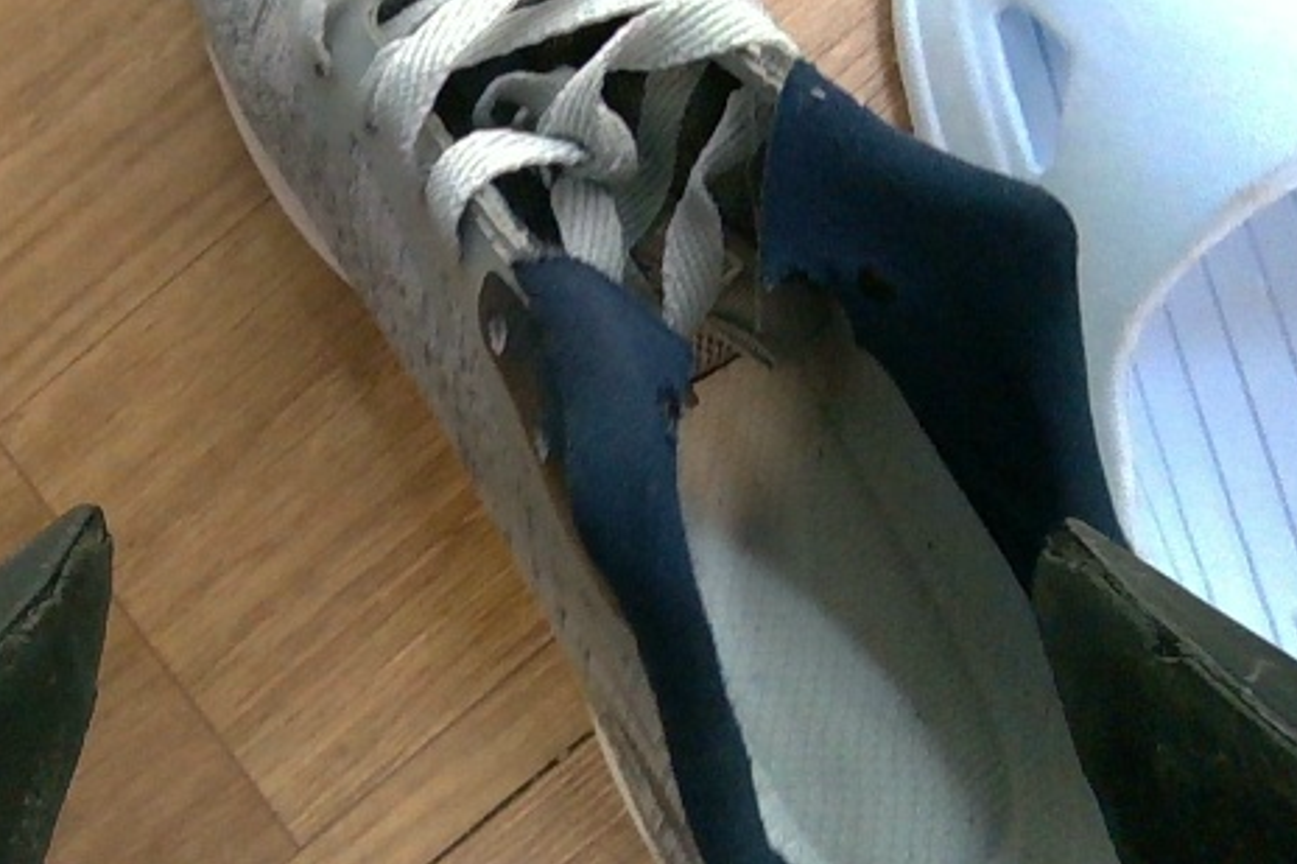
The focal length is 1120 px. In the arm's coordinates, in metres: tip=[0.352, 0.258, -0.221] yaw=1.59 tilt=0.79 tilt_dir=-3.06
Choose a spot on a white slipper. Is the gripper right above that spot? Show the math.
White slipper: at (1077, 62)
Where the gripper would land: (570, 551)
Offset right in the picture ~ 0.082 m
Offset up in the picture ~ 0.077 m
Picture right, in the arm's axes = (cos(yaw), sin(yaw)) = (cos(1.59), sin(1.59)) = (-0.019, 1.000)
Picture up, in the arm's axes = (-sin(yaw), cos(yaw)) = (-1.000, -0.019)
Move = offset right * picture right + offset up * picture up = 0.082 * (-0.019, 1.000) + 0.077 * (-1.000, -0.019) = (-0.079, 0.081) m
Target = tip + move = (0.352, 0.258) + (-0.079, 0.081) = (0.273, 0.339) m
Length of the move = sqrt((-0.079)**2 + 0.081**2) = 0.113 m
Lined up (within 0.02 m)? 0.113 >= 0.02, so no
